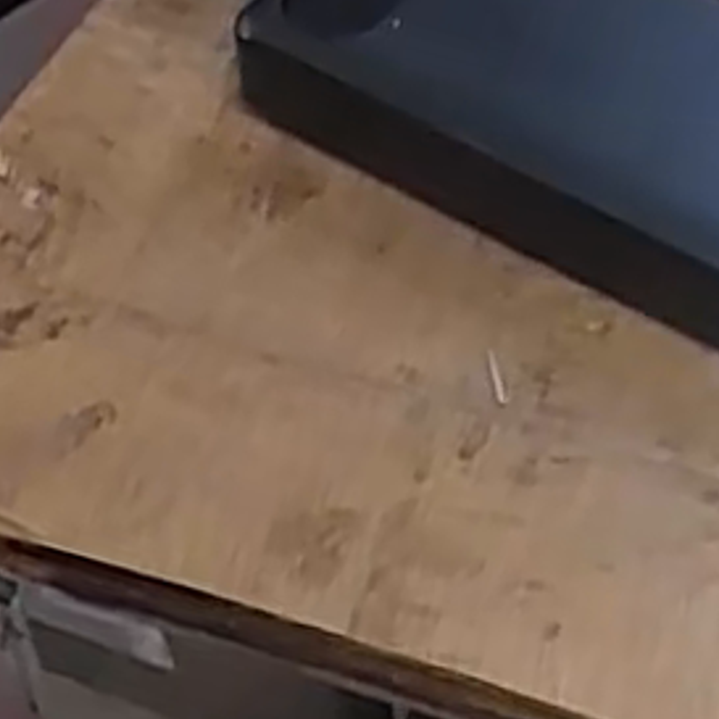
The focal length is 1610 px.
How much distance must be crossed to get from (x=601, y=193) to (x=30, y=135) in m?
0.13

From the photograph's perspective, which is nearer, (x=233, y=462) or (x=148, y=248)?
(x=233, y=462)

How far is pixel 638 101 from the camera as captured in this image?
1.065ft

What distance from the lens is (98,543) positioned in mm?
289

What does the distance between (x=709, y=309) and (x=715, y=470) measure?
0.107 ft

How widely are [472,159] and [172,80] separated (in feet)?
0.27

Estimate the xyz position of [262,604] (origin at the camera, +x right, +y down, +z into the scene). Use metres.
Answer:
(-0.017, 0.042, 0.282)

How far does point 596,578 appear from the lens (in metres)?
0.28

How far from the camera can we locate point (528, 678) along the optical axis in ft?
0.89

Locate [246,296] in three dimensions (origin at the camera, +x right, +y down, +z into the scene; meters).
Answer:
(-0.022, -0.013, 0.325)

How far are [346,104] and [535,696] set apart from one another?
13.3 centimetres

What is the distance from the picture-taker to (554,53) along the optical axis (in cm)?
33.7

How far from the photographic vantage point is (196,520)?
29.1 centimetres

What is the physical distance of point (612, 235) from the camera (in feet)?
1.02

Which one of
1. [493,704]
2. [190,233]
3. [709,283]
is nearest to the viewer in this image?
[493,704]

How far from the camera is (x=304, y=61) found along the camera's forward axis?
1.109 ft

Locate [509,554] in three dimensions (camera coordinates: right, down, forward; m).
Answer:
(0.027, 0.035, 0.287)

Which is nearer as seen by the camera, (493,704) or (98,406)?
(493,704)

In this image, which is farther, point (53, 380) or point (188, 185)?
point (188, 185)

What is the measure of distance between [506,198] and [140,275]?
0.07 meters

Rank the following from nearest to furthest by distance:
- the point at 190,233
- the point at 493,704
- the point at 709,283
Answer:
1. the point at 493,704
2. the point at 709,283
3. the point at 190,233

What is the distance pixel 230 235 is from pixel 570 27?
85 millimetres

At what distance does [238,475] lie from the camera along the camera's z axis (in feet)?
0.98
